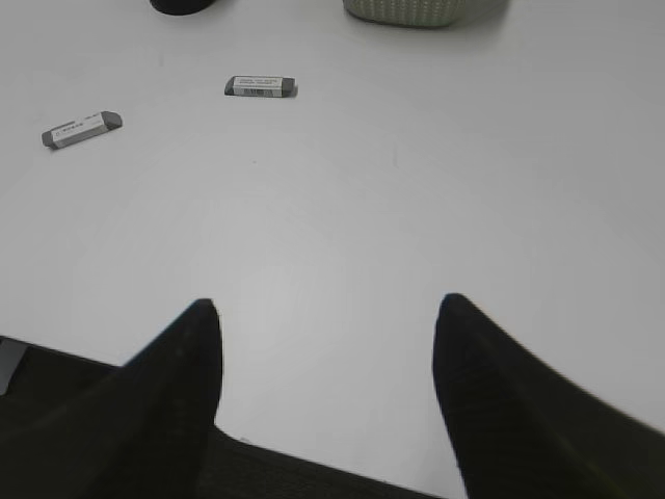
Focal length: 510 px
The pale green plastic oval basket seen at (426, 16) is located 16.8 inches from the end effector's fingertips.
To bring the tool in line with the grey-and-white eraser seen at (77, 130), nudge it left.
The remaining forward travel before the fingers are even with the grey-and-white eraser seen at (77, 130) is 13.4 inches.
